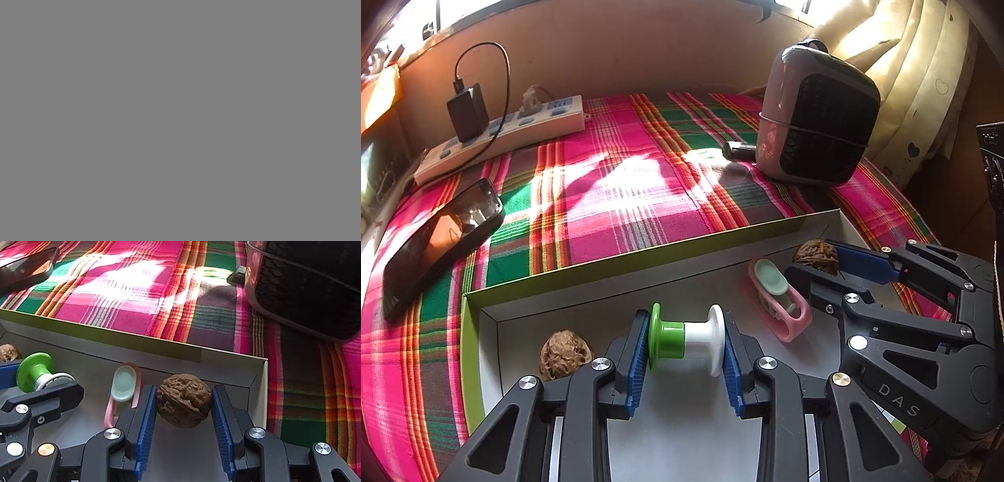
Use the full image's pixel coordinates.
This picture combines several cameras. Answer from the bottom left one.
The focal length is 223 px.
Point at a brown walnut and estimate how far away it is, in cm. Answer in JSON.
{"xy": [185, 400], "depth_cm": 10.6}
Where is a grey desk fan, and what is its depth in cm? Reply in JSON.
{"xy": [324, 248], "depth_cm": 11.5}
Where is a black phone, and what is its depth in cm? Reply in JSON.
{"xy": [14, 274], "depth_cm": 23.2}
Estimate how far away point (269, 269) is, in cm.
14.6
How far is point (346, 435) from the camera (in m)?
0.116
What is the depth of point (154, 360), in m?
0.141
